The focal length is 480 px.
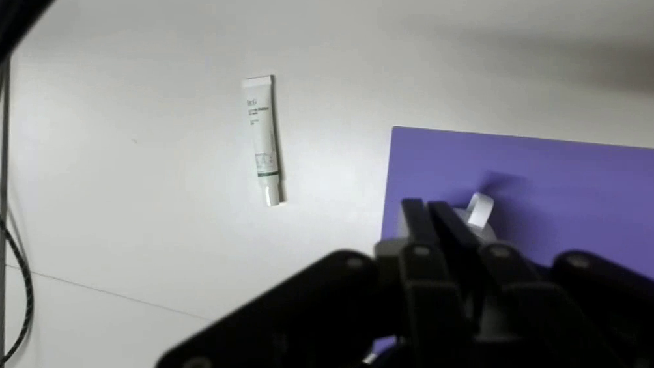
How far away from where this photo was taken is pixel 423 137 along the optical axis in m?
0.49

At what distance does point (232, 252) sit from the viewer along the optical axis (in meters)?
0.58

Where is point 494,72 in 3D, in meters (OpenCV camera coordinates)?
(0.165, -0.110, 0.464)

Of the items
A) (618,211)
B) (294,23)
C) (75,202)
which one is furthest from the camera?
(75,202)

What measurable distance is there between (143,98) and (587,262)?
1.813 feet

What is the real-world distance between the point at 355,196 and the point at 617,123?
26.6 cm

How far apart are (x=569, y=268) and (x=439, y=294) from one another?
4.0cm

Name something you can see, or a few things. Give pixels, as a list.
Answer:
- black cable (4,228)

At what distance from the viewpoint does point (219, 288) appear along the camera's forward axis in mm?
591

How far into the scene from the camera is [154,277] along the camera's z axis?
614mm

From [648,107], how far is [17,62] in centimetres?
72.0

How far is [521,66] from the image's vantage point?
1.498 ft

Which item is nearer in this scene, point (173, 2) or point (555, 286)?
point (555, 286)

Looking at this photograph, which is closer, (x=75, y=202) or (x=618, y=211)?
(x=618, y=211)

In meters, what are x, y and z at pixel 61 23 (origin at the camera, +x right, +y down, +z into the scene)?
(-0.323, -0.197, 0.593)

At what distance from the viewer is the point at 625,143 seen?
443 millimetres

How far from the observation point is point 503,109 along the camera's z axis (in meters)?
0.47

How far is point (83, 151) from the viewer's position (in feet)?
2.01
